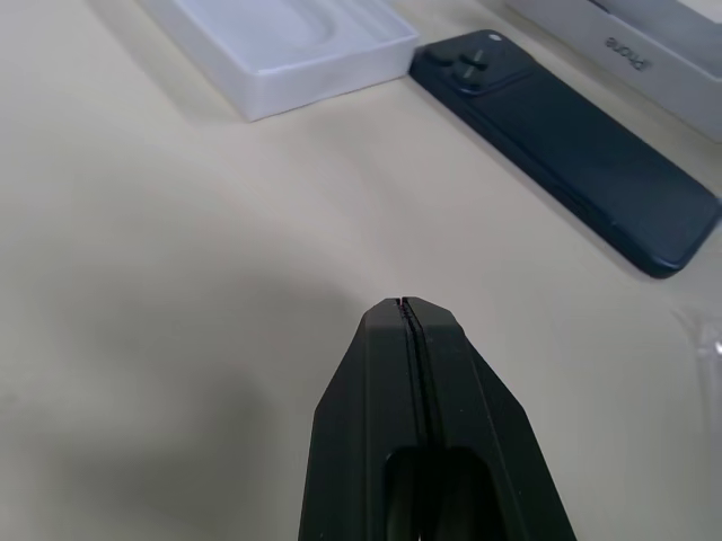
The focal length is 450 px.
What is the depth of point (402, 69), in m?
0.206
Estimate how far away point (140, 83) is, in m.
0.166
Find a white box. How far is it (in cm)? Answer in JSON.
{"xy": [284, 36], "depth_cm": 19.6}
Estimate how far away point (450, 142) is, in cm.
19.3
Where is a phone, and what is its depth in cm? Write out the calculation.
Pixel: (560, 154)
Opposite edges: (434, 43), (698, 248)
Apparent size = √((698 − 434)² + (248 − 43)²) = 334 px
Physical size ≈ 15.0 cm
Depth = focal length × physical size / apparent size = 450 × 15.0 / 334 = 20.2 cm
